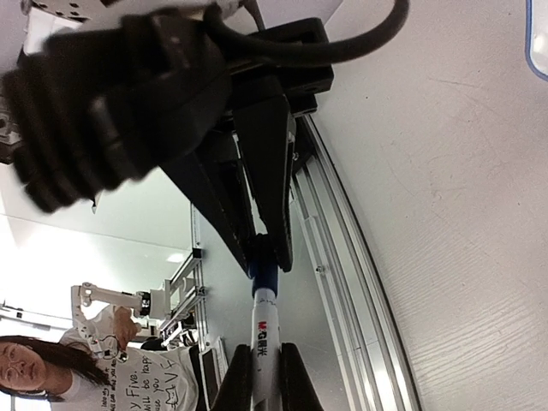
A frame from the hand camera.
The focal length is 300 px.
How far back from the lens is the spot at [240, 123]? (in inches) 4 inches.
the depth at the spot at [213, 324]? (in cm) 68 centimetres.
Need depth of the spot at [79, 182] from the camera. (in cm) 4 centimetres.
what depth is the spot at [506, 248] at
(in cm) 21 centimetres.
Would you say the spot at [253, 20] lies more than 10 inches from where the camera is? No.
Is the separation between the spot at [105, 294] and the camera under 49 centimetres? No.
